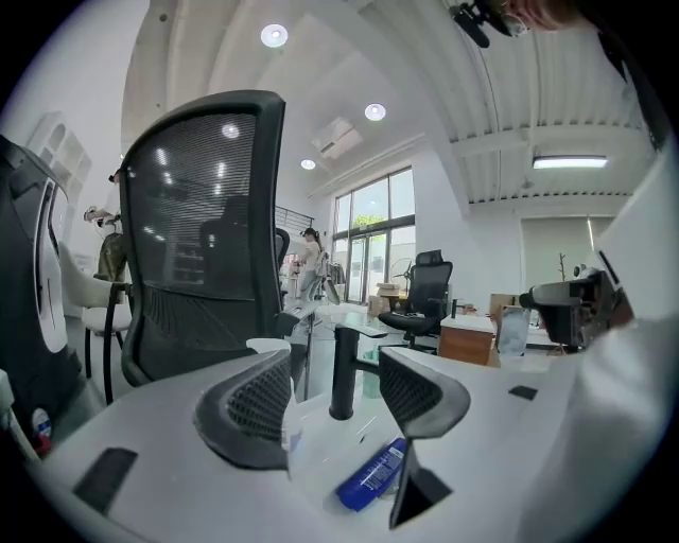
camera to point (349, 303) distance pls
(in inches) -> Around 205.9 in.
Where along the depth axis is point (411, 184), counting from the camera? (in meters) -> Around 4.034 m.
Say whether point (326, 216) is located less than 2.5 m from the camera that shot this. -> No.
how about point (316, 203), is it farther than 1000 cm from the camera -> No.
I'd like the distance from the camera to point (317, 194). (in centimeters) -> Around 632.8 cm.
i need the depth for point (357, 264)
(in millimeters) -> Around 5306 mm.
